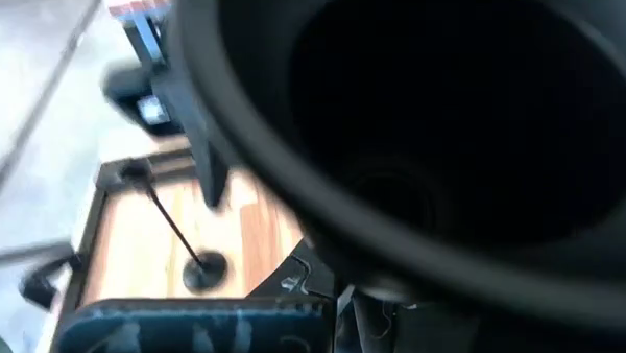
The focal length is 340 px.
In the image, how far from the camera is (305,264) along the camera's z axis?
0.072 meters

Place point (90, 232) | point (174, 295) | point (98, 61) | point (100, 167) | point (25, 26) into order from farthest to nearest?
point (25, 26)
point (98, 61)
point (100, 167)
point (90, 232)
point (174, 295)

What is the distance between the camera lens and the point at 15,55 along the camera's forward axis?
2.999 meters

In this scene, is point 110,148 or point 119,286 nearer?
point 119,286

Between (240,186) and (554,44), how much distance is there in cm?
57.3

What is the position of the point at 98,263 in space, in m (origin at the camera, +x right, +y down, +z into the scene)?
(-0.350, 0.142, 0.544)

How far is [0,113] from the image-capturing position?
2.448m

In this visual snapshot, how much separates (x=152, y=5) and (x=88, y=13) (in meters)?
2.879

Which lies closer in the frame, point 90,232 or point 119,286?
point 119,286

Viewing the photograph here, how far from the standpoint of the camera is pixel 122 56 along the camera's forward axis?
9.286 feet

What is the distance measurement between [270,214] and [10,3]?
199.97 inches

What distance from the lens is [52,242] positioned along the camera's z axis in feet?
5.455

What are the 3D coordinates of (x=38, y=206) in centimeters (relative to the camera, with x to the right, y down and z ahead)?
(-151.3, 16.4, 182.9)

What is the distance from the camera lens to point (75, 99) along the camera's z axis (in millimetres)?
2477

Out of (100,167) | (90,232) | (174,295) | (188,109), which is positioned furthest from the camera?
(100,167)

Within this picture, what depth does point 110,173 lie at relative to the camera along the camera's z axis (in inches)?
25.42

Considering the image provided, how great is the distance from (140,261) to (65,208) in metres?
1.658

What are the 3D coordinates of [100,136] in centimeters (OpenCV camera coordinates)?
(-139.1, -26.3, 218.8)

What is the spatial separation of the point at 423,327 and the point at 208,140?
16.1 cm

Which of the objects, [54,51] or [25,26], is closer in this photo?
[54,51]

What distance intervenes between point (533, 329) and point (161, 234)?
0.609 meters

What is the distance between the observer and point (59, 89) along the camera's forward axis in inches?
101.89

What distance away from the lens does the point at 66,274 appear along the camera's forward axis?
1.702ft
